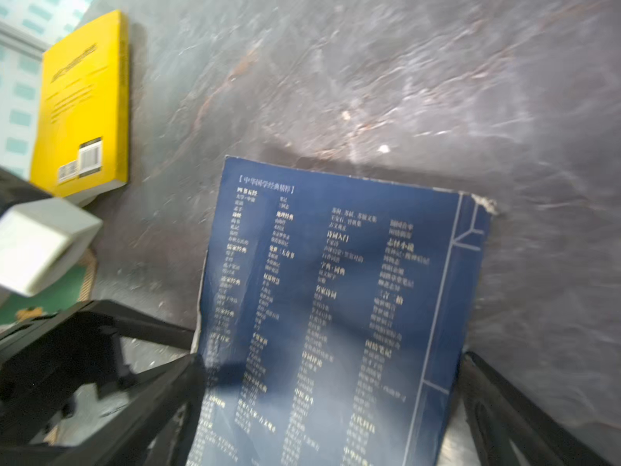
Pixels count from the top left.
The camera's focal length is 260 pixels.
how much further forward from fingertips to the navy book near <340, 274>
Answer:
2.0 centimetres.
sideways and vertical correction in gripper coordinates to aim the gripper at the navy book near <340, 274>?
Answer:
Right by 0.2 centimetres; up by 2.7 centimetres.
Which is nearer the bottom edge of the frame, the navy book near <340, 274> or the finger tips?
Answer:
The finger tips.
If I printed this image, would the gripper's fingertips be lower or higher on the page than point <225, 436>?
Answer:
Higher.
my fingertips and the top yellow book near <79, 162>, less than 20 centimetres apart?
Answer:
No.
